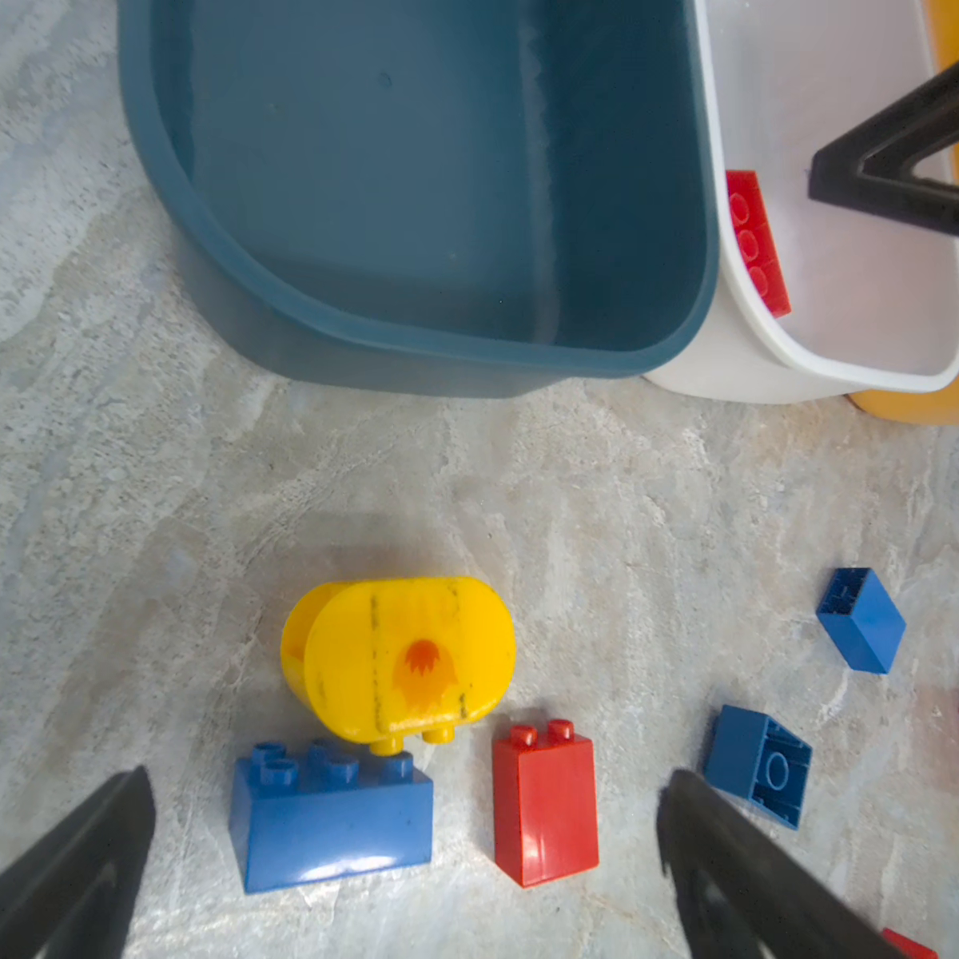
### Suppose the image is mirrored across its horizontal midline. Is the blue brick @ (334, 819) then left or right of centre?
left

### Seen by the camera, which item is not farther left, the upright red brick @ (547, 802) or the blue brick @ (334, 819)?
the upright red brick

